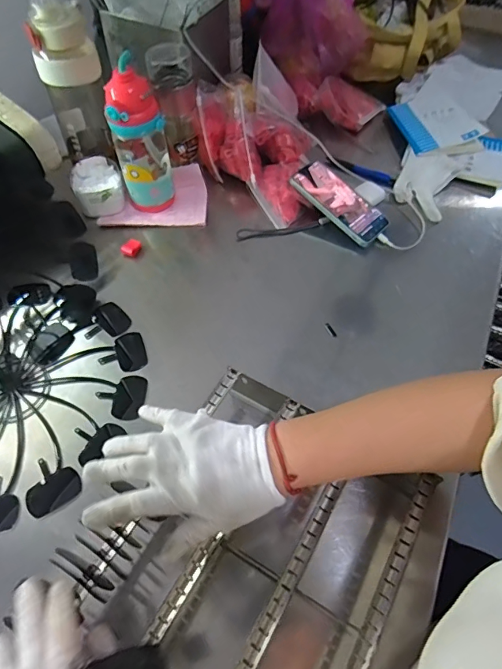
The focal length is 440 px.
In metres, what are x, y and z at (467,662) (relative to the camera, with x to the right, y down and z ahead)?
(0.126, 0.190, 0.255)

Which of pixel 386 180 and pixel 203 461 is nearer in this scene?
pixel 203 461

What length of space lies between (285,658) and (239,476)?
1.735 ft

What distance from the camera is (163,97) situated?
0.650 m

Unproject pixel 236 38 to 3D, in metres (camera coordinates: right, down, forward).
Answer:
(-0.027, -0.536, 0.798)

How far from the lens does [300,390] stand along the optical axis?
39.22 inches

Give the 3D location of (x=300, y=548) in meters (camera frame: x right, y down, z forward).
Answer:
(0.045, 0.193, 0.397)

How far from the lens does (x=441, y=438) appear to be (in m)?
0.363

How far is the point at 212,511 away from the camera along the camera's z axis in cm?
36.8

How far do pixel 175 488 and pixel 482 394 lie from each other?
0.266 m

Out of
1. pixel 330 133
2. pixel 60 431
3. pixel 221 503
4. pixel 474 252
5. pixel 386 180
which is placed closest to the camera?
pixel 221 503

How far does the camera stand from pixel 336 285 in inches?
33.54

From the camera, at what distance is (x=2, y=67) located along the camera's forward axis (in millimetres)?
751

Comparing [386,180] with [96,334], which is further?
[386,180]

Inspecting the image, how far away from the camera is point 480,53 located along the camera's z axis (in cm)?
102.0

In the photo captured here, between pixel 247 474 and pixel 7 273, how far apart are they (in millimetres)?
473

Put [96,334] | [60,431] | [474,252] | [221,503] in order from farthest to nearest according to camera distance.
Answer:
[474,252]
[96,334]
[60,431]
[221,503]

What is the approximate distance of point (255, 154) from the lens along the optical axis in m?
0.710

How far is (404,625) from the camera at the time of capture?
0.488 metres

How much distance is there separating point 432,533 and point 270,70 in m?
0.767

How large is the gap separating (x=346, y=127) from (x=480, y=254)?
35.1cm

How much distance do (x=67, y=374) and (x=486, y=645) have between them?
0.503 metres

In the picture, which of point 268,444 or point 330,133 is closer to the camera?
point 268,444
